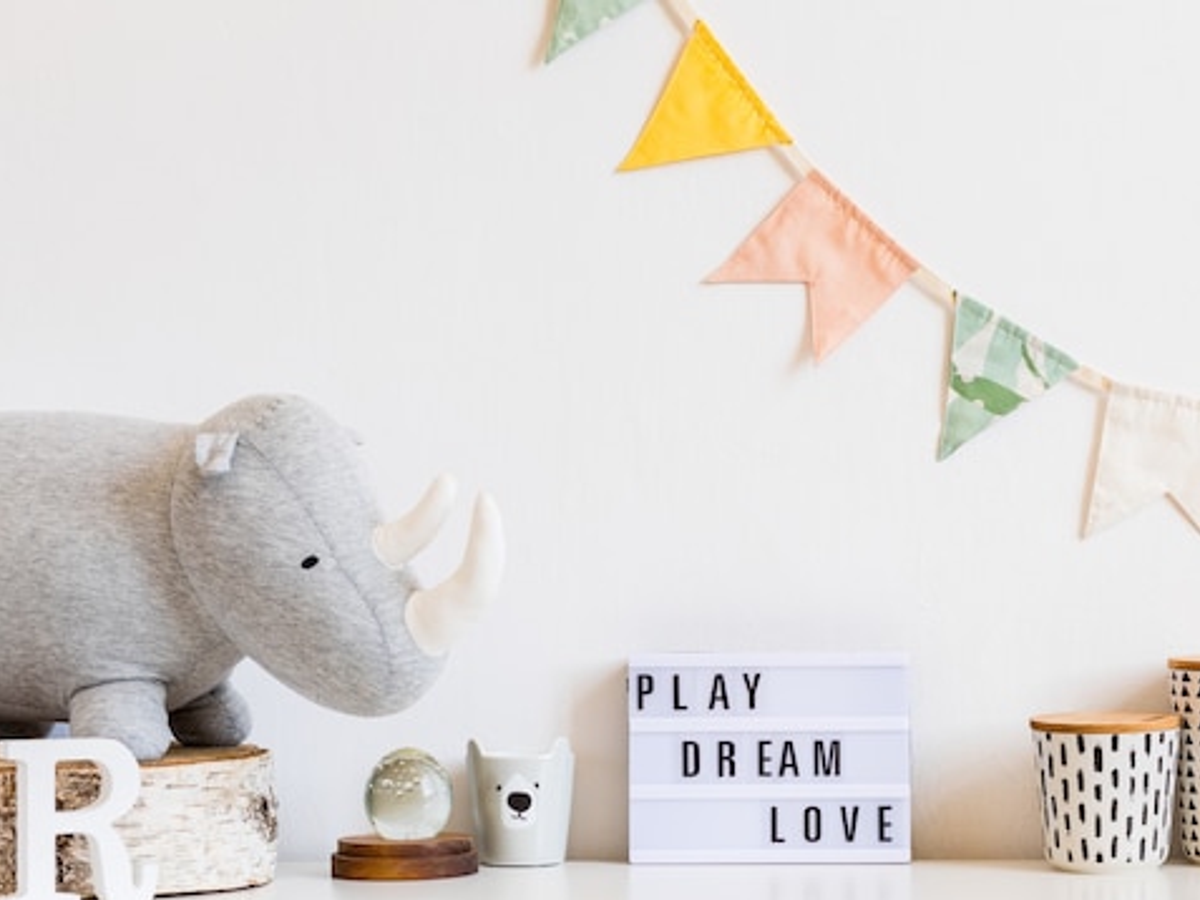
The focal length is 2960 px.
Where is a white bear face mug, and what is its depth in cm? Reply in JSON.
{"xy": [522, 805], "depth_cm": 232.2}
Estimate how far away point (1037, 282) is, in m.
2.395
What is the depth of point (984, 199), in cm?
239.8
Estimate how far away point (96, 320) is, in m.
2.415
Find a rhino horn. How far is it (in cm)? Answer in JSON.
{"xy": [461, 587], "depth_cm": 213.1}
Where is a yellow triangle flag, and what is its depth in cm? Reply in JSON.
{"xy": [703, 111], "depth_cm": 240.0}
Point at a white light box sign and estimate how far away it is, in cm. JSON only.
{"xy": [768, 757], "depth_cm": 234.2}
